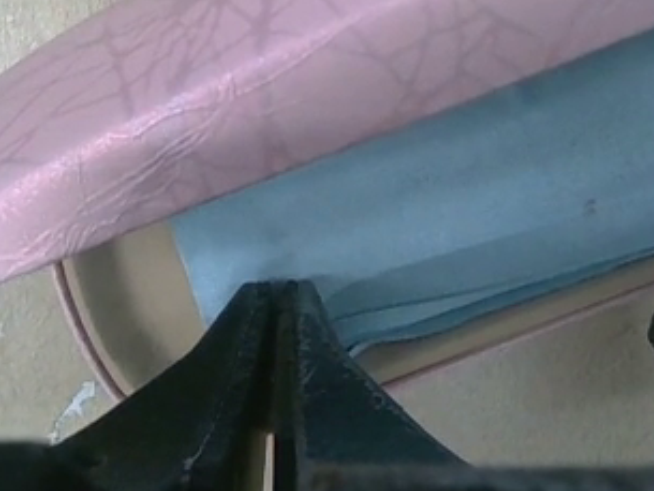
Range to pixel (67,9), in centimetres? It's roughly 14.3 centimetres from the lens.
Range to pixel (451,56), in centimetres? It's roughly 7.0 centimetres from the lens.
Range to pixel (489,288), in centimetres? It's roughly 15.4 centimetres from the lens.
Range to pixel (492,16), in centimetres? It's roughly 6.9 centimetres from the lens.
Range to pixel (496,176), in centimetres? It's roughly 14.6 centimetres from the lens.
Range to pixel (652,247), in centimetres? It's roughly 15.3 centimetres from the lens.
